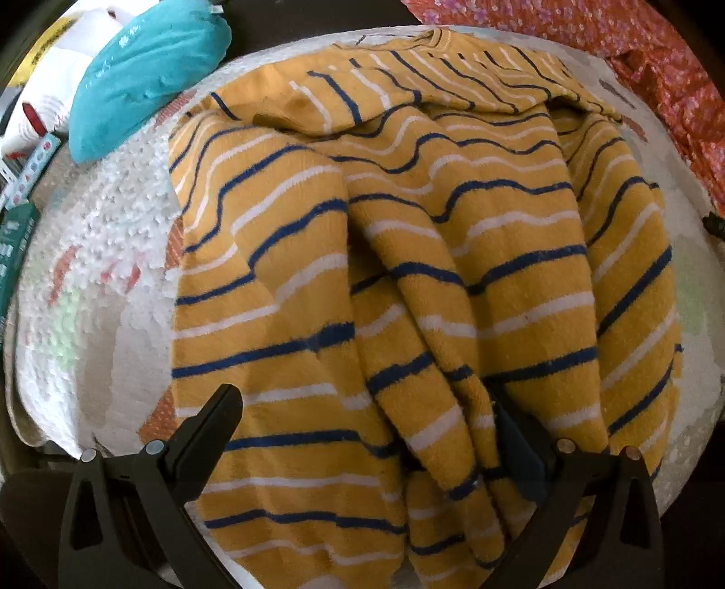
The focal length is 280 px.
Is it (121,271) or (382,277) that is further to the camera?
(121,271)

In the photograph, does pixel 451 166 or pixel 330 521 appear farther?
pixel 451 166

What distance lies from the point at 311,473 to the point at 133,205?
315 millimetres

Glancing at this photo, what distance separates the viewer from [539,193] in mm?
106

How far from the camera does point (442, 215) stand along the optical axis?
0.380 ft

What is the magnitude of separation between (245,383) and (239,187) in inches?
3.61

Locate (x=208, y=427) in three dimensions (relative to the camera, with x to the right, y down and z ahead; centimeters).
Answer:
(-5.1, 4.1, 7.7)

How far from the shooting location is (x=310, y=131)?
15.9cm

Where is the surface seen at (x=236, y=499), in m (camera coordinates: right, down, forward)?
(-0.060, 0.095, 0.102)

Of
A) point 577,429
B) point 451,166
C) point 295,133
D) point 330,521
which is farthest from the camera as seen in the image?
point 295,133

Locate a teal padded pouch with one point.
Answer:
[145, 76]

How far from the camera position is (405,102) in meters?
0.14

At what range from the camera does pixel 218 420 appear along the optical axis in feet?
0.28

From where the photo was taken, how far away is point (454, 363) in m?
0.09

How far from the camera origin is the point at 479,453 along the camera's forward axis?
7.7cm

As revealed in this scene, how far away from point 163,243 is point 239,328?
0.12 m

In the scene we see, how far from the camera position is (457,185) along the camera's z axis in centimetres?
11.1

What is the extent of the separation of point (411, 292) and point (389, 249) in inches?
0.71
